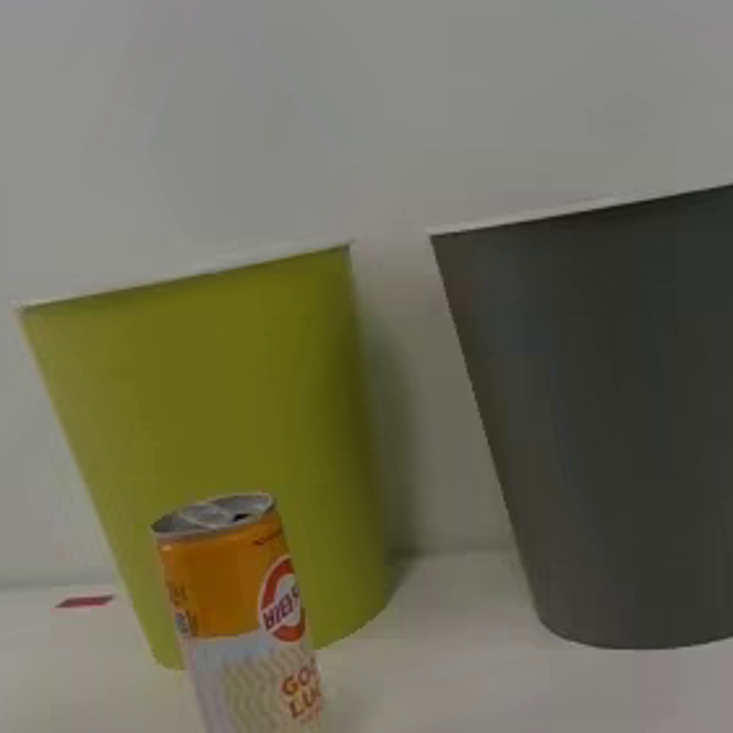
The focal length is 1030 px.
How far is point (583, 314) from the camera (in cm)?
47.3
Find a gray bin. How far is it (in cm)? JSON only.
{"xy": [643, 421], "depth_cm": 49.1}
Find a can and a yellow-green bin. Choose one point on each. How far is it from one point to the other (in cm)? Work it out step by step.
Can: at (254, 692), depth ~ 41.7 cm
Yellow-green bin: at (209, 431), depth ~ 55.2 cm
Difference across the image ~ 12.7 cm
Depth difference = 55.2 - 41.7 = 13.5 cm
Straight-line distance = sqrt(difference across the image**2 + depth difference**2) = sqrt(12.7**2 + 13.5**2) = 18.5 cm
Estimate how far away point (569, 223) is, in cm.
45.6
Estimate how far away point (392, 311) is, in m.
0.703
